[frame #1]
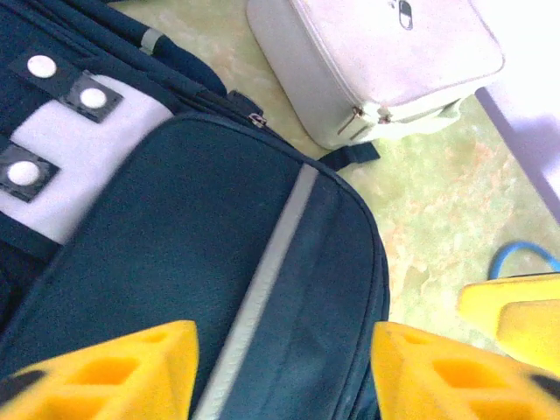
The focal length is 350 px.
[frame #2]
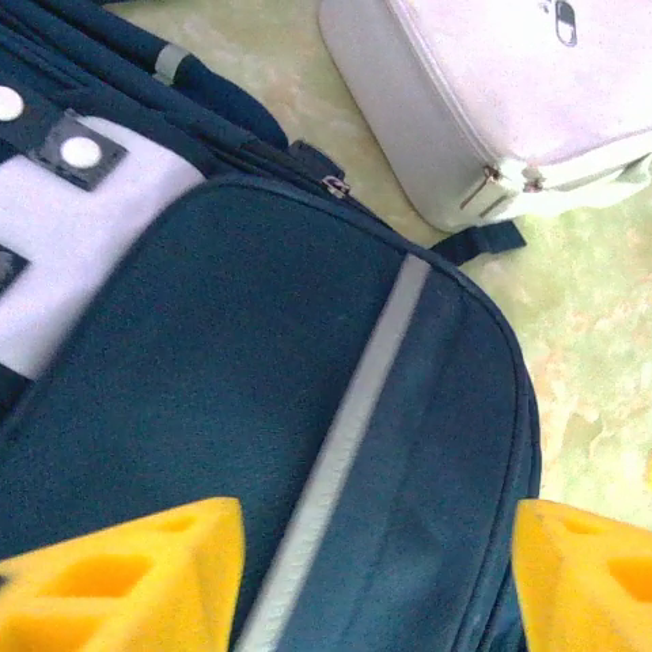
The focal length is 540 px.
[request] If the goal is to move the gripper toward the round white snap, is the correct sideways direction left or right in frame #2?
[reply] left
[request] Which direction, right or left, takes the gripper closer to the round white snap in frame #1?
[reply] left
